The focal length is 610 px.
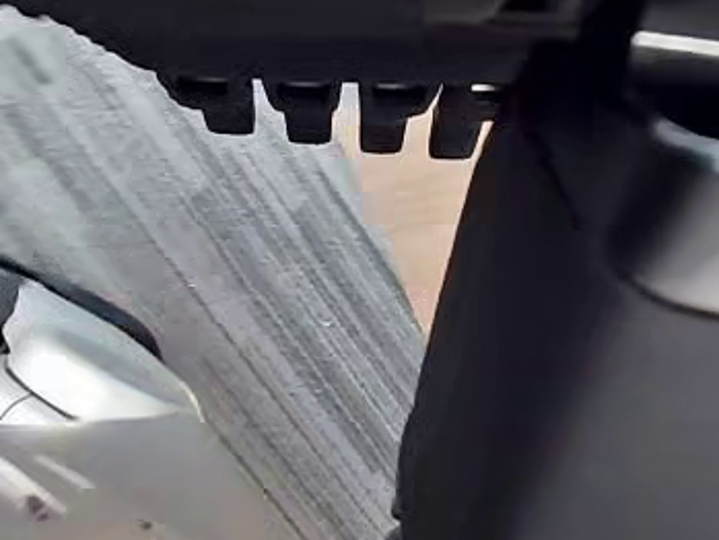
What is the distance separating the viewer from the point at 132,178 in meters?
0.57

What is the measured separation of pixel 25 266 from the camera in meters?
0.53

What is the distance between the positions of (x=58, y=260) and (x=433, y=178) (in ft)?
1.11

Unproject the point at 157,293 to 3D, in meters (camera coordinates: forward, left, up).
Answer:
(0.581, 0.192, -0.021)

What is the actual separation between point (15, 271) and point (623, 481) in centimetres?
57.4

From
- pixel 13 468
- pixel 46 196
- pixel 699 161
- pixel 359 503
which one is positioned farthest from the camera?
pixel 359 503

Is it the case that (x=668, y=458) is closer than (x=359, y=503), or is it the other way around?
(x=668, y=458)

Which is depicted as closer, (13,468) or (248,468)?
(13,468)

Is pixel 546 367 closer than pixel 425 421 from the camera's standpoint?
Yes

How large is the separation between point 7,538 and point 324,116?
0.11m

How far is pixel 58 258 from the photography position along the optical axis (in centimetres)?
54.2

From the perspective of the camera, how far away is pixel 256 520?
0.24 meters

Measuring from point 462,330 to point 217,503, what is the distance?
0.594ft

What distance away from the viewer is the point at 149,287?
57.8 centimetres

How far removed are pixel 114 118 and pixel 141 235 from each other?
11.4cm

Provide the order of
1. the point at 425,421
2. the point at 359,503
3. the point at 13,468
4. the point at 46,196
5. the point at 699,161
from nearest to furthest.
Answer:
1. the point at 699,161
2. the point at 425,421
3. the point at 13,468
4. the point at 46,196
5. the point at 359,503

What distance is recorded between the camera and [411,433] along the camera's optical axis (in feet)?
0.33

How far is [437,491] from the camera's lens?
0.234ft

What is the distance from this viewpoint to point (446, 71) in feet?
0.23

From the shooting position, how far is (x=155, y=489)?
0.660 ft

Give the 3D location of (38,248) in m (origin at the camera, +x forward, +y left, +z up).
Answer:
(0.533, 0.282, 0.020)

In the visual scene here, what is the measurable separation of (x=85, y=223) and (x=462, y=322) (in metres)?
0.55

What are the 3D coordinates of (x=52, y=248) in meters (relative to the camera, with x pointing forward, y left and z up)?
(0.539, 0.272, 0.020)
